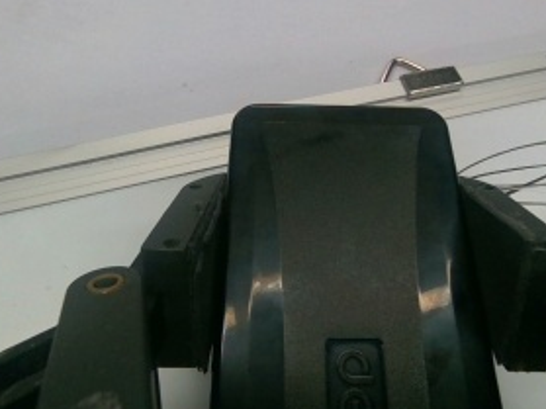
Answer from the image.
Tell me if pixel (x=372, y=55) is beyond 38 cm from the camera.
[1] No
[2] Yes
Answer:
[1] No
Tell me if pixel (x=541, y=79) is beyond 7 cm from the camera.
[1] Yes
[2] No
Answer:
[1] Yes
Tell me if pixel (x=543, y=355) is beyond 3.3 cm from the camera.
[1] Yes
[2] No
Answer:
[1] Yes
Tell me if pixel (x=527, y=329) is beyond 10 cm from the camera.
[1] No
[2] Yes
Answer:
[1] No
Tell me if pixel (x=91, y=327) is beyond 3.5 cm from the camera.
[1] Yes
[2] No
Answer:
[1] Yes
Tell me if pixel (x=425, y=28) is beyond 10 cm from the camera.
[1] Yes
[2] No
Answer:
[1] Yes
